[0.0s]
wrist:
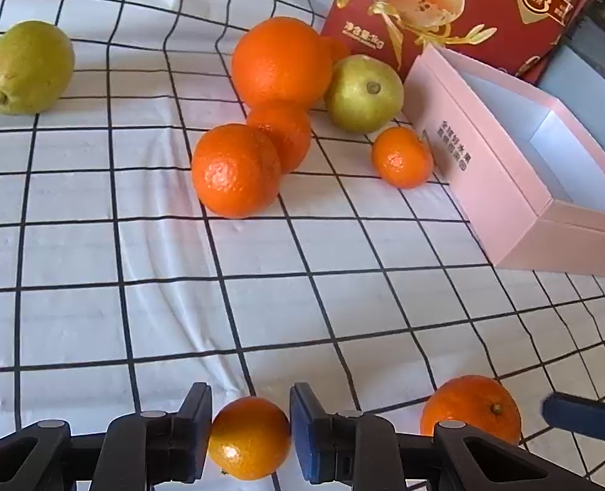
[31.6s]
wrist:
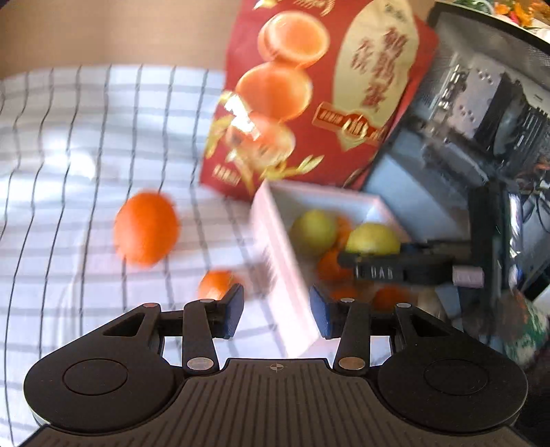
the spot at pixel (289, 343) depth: 22 cm
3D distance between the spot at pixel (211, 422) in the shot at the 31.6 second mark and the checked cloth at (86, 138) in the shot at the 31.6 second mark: 34 cm
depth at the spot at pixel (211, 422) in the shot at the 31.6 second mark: 4 cm
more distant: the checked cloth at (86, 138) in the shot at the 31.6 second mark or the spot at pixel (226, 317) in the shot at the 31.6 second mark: the checked cloth at (86, 138) in the shot at the 31.6 second mark
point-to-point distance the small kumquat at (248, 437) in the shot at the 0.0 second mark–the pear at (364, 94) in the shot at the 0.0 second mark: 24 cm
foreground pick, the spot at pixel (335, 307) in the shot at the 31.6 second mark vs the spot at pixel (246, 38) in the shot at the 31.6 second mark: the spot at pixel (335, 307) in the shot at the 31.6 second mark
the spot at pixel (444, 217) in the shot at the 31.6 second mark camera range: 31 cm
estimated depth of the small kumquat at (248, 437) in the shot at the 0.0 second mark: 14 cm
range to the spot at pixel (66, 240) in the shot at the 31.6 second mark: 22 cm
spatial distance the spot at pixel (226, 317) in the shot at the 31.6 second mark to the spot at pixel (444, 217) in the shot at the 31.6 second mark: 33 cm
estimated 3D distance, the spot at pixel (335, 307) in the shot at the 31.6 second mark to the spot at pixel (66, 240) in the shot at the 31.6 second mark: 29 cm
